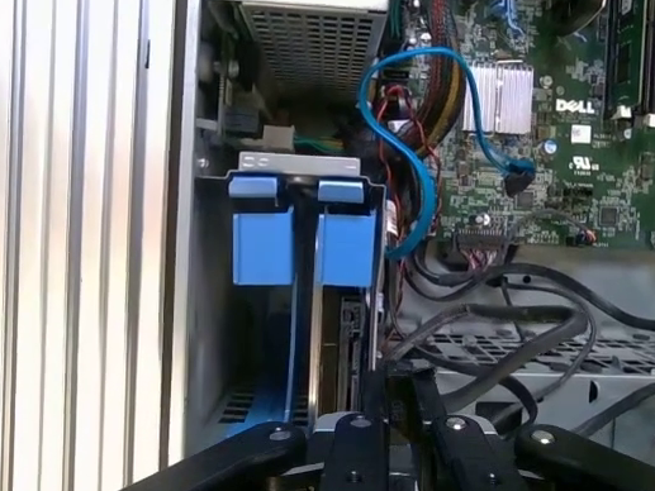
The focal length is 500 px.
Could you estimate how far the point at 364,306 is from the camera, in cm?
19.1cm
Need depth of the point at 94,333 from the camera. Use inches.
13.1in
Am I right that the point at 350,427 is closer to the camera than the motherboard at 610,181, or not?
yes
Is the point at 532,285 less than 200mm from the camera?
no
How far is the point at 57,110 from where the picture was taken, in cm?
32.8cm
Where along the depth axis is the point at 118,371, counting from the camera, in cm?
33.3cm
